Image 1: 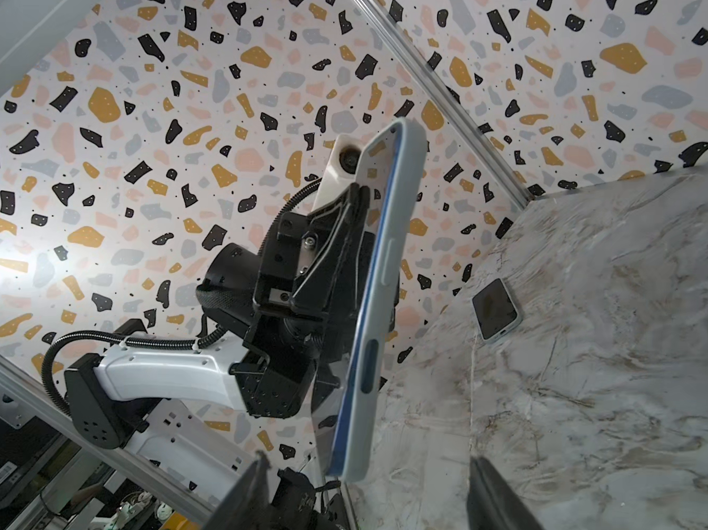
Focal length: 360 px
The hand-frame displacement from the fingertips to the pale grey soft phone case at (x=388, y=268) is 0.9 centimeters right, 2.6 centimeters up and 6.6 centimeters forward.
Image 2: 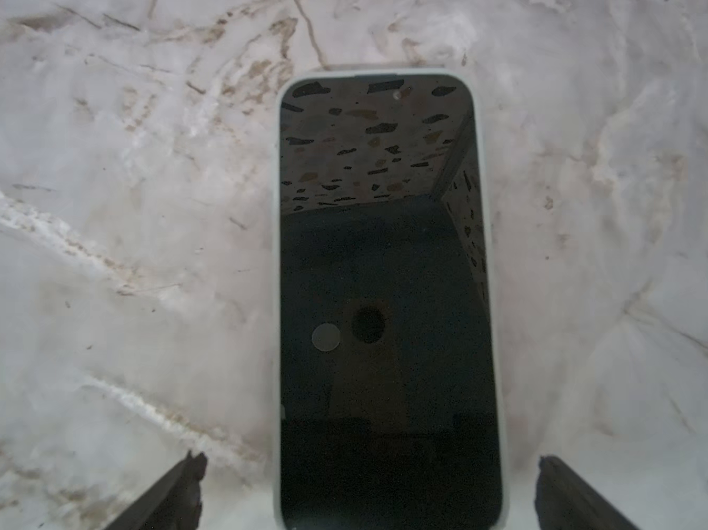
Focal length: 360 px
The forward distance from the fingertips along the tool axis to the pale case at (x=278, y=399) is 2.5 centimeters.
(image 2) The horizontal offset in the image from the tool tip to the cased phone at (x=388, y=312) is 0.8 centimeters right.
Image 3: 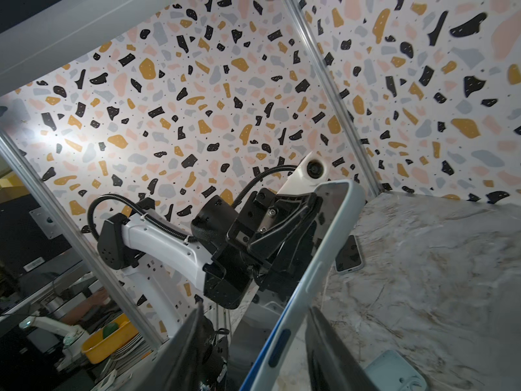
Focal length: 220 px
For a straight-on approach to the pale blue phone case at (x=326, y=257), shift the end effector 4.0 centimeters right and 0.5 centimeters up.
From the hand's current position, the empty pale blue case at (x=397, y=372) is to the right.
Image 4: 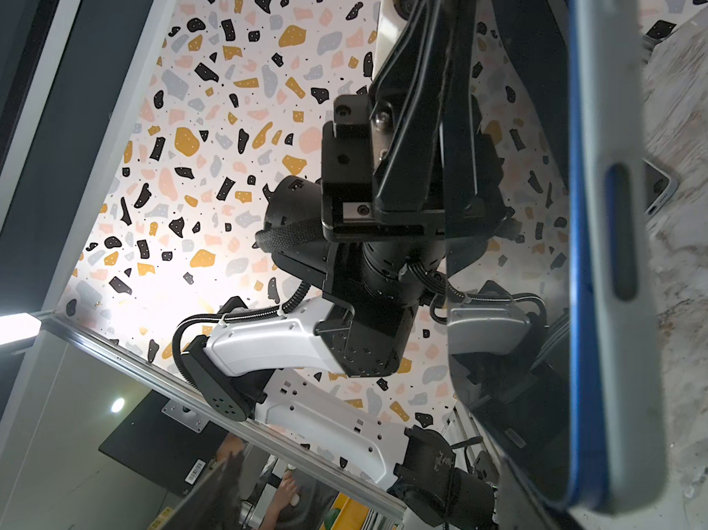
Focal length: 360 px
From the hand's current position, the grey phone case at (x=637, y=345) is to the right.
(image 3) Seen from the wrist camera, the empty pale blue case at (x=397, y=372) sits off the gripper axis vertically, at 30.8 centimeters down.
